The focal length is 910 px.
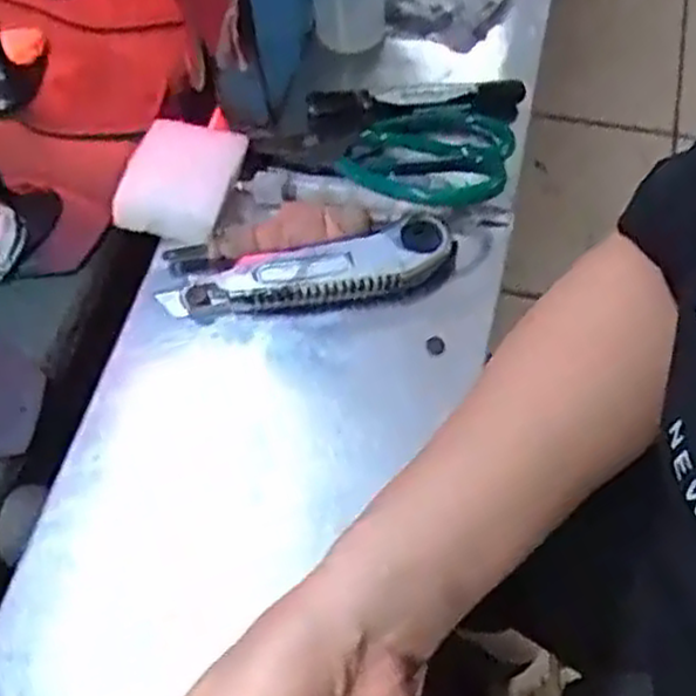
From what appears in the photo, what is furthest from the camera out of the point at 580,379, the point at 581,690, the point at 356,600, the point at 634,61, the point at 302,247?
the point at 634,61

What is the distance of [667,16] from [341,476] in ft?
4.764

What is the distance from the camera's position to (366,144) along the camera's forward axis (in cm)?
53.7

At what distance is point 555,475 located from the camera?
373 mm

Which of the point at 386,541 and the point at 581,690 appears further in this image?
the point at 581,690

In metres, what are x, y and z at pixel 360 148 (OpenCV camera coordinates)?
(0.007, -0.119, 0.535)

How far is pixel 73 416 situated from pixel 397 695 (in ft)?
0.817

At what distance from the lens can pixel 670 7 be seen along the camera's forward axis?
1626 millimetres

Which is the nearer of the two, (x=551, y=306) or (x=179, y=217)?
(x=551, y=306)

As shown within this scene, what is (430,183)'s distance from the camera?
51.0 cm

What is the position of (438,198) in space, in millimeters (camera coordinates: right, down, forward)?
(51, -84, 506)

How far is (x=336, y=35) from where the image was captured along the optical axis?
57.3 cm

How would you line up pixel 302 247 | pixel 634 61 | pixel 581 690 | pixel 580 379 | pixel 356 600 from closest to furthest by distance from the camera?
pixel 356 600 < pixel 580 379 < pixel 581 690 < pixel 302 247 < pixel 634 61

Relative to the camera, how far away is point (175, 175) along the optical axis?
0.520 m

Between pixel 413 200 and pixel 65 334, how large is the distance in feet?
0.698

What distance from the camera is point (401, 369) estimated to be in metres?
0.491

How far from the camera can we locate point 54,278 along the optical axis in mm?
538

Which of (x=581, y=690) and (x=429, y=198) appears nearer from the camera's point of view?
(x=581, y=690)

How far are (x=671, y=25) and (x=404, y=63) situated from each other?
1.257m

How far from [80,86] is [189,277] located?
208 mm

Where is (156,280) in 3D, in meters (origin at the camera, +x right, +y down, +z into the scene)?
(-0.109, -0.038, 0.517)

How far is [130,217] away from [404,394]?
0.186 meters

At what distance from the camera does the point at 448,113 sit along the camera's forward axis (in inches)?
21.55
